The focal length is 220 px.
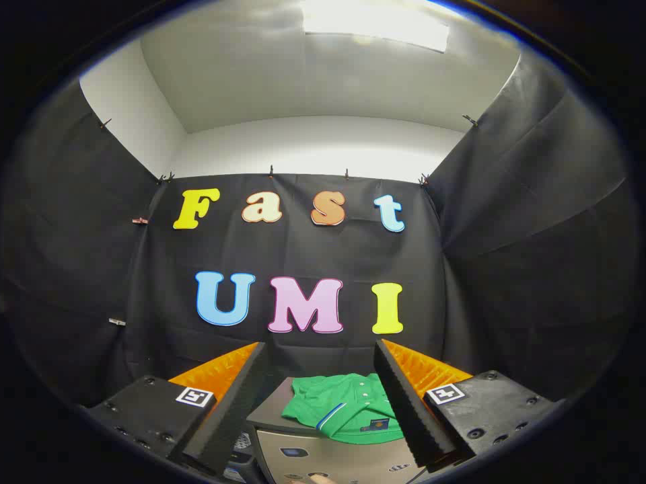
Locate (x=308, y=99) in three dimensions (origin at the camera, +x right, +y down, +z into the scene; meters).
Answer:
(-0.160, -1.872, 2.012)

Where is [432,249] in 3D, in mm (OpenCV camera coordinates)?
(625, 45, 1152)

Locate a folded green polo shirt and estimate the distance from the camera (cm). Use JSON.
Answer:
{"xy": [347, 411], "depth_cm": 26.8}

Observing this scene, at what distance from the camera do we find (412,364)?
0.341 feet

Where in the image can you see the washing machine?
(316, 457)

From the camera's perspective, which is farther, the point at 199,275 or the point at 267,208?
the point at 267,208

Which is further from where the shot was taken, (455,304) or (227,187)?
(227,187)

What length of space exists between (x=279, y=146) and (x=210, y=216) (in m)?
1.276

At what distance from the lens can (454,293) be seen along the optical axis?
3.095 feet

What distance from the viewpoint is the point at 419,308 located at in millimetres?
1002

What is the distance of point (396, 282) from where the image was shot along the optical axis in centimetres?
107.7

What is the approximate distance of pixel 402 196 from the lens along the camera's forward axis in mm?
1361

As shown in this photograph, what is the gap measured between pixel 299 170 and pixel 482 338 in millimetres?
1575

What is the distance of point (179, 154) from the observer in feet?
6.618

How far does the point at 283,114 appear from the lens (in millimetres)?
2211

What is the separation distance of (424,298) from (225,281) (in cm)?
102.9

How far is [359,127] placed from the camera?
7.318 ft

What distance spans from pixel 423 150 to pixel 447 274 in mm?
1808

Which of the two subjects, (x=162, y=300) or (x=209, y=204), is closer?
(x=162, y=300)
